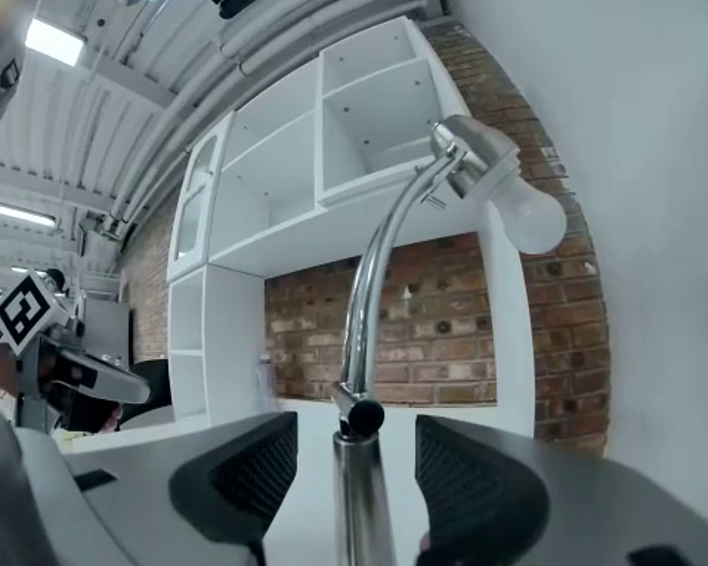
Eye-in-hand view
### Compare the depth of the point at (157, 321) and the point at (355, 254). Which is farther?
the point at (157, 321)

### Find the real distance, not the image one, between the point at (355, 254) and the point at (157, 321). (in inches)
about 72.1 inches

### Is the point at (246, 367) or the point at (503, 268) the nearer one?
the point at (503, 268)

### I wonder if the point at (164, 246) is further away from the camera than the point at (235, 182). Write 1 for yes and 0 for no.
1

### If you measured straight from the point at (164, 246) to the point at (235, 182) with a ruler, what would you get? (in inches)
about 59.4 inches

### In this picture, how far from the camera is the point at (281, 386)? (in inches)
about 30.1 inches

